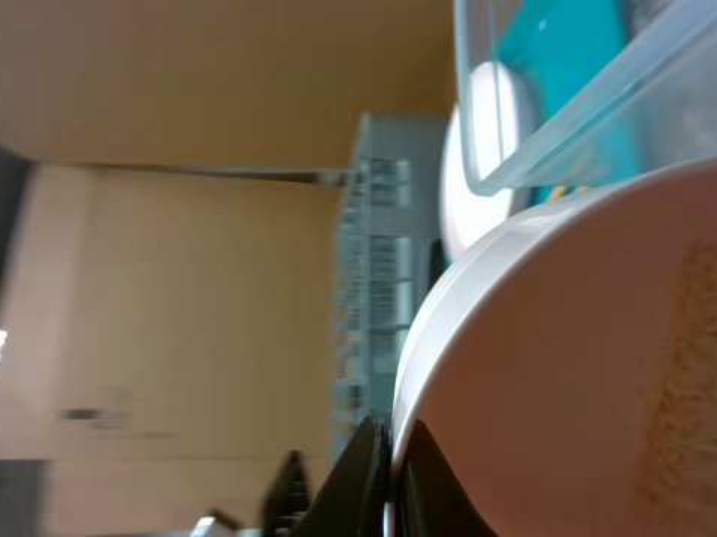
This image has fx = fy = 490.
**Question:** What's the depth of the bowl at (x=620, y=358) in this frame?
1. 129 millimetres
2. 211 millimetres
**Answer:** 1. 129 millimetres

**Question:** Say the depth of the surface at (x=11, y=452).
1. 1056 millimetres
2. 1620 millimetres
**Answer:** 1. 1056 millimetres

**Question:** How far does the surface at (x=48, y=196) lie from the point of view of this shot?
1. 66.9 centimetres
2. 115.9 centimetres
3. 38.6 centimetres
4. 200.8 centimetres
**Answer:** 2. 115.9 centimetres

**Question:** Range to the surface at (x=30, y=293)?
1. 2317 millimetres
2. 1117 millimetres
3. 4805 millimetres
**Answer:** 2. 1117 millimetres

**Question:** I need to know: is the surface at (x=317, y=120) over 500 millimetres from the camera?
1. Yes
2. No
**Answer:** 1. Yes

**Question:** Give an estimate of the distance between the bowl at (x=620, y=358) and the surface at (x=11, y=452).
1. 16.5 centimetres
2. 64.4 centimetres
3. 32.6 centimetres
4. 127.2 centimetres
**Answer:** 4. 127.2 centimetres

